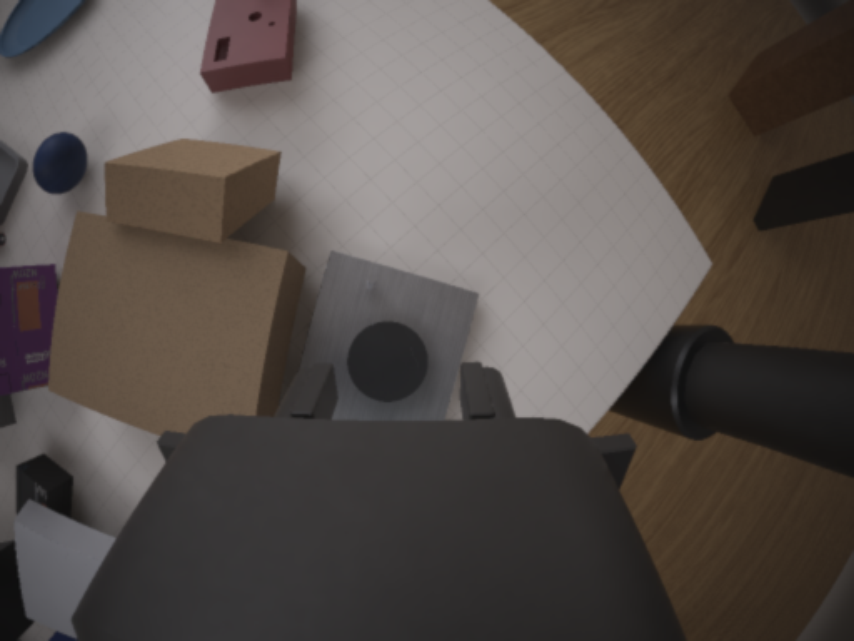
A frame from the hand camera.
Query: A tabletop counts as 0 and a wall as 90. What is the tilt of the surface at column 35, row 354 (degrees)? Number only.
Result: 52
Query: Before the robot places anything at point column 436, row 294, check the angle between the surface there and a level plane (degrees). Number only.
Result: 0
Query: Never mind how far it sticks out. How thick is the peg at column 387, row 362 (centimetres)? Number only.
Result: 4.2
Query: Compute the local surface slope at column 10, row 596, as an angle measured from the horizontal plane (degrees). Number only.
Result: 90
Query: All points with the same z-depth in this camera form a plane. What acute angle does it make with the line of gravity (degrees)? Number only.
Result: 81
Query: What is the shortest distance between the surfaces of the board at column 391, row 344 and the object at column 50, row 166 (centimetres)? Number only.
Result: 18.7
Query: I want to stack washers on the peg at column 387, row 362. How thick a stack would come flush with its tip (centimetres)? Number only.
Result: 0.7
